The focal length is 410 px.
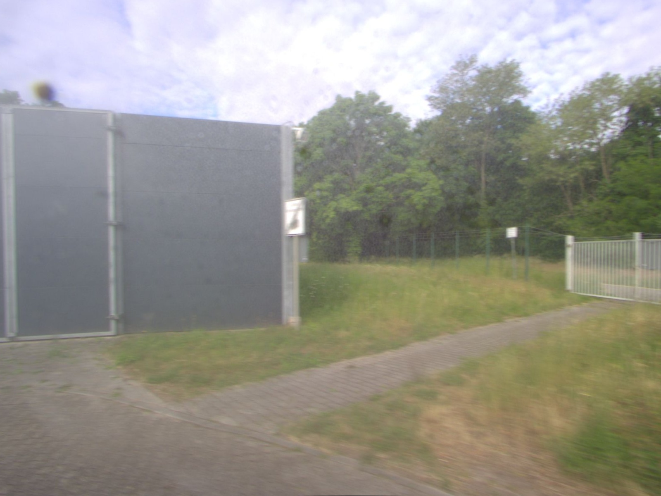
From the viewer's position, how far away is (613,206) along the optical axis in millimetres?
23316

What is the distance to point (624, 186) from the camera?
24.3 metres

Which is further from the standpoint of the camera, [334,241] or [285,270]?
[334,241]

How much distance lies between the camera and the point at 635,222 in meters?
23.2

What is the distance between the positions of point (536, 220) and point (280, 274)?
28.6m

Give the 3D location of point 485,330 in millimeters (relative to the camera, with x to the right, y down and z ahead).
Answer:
(3006, 1542, 7676)

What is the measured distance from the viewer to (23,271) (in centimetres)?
692

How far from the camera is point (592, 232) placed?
78.2ft

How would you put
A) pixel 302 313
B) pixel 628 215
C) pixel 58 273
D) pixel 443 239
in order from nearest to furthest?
pixel 58 273 < pixel 302 313 < pixel 628 215 < pixel 443 239

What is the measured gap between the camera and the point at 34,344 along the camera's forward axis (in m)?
6.67

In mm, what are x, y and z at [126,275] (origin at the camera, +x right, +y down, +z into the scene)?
(-3576, 463, 7324)

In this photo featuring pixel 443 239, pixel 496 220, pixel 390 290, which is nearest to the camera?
pixel 390 290

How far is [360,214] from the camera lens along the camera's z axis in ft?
101

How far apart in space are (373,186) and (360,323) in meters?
23.4

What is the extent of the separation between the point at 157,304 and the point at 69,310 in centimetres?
134

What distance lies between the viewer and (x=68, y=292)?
7.02m

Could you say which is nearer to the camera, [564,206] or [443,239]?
[564,206]

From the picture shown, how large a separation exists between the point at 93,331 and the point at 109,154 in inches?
114

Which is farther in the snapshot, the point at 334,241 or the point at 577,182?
the point at 334,241

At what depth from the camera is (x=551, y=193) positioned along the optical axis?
31.6m

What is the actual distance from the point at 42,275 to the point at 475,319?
8.02 metres

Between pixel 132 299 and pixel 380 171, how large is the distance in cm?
2626

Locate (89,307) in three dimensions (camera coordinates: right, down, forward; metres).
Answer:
(-4.06, 0.97, 7.07)
